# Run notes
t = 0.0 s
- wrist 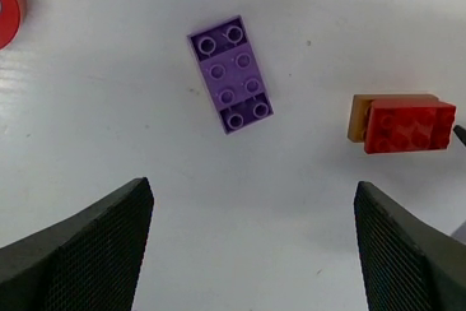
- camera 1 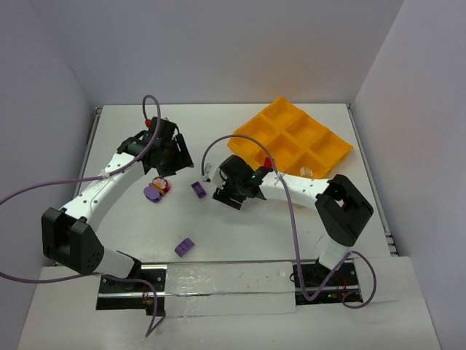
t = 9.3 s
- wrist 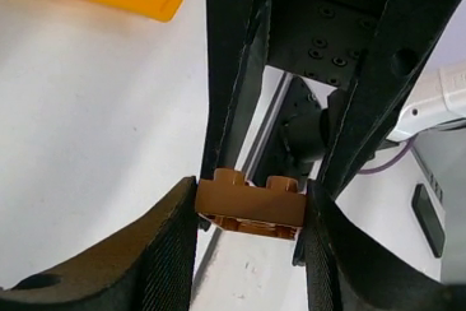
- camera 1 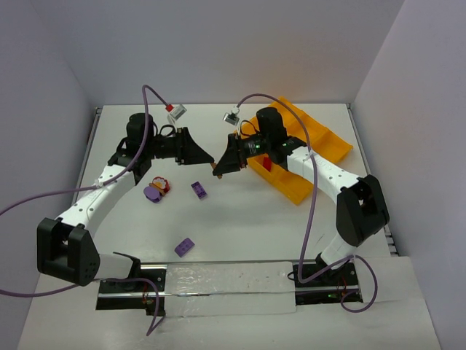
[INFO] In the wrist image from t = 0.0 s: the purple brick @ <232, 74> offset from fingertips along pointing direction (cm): 12
